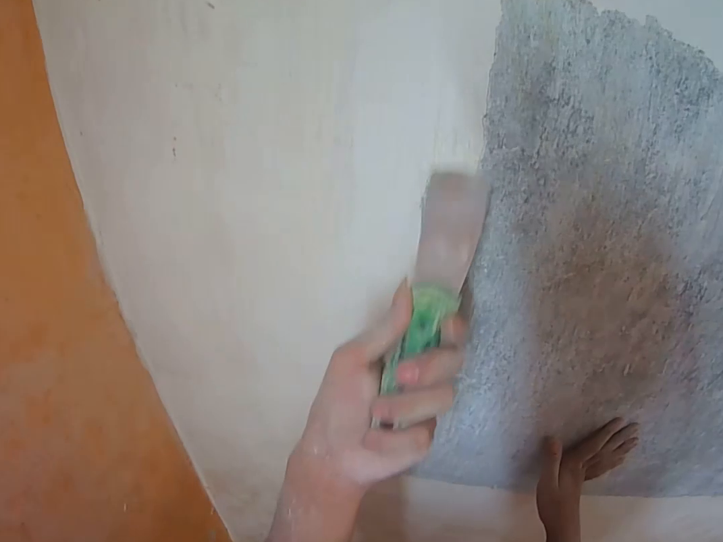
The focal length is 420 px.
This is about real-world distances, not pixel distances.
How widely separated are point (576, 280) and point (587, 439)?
225 millimetres

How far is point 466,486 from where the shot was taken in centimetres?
51.6

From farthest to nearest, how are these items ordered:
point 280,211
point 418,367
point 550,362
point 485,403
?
1. point 485,403
2. point 550,362
3. point 280,211
4. point 418,367

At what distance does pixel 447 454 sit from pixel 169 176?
1.410 ft

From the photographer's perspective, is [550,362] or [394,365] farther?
[550,362]

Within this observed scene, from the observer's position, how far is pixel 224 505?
714 mm

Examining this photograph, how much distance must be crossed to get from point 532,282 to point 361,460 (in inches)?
7.43

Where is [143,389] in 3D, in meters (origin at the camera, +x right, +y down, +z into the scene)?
(-0.272, 0.146, 0.455)

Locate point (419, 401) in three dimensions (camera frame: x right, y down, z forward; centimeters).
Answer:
(3.5, 7.5, 23.3)

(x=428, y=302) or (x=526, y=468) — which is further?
(x=526, y=468)

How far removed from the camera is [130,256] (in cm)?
35.7

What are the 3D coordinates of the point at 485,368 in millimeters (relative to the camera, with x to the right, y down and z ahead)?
(119, 87, 373)

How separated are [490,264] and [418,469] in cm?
32.5

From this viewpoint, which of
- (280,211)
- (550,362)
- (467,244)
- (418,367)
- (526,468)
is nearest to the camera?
(418,367)

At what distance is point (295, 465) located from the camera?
0.252 m

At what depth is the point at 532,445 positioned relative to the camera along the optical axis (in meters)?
0.435

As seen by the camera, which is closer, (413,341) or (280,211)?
(413,341)

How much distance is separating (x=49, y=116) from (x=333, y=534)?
1.315 ft

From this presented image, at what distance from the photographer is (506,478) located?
487mm

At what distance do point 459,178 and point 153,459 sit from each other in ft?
1.719

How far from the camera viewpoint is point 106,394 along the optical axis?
377 mm

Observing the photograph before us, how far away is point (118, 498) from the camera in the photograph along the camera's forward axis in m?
0.394

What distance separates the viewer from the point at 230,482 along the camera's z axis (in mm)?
644
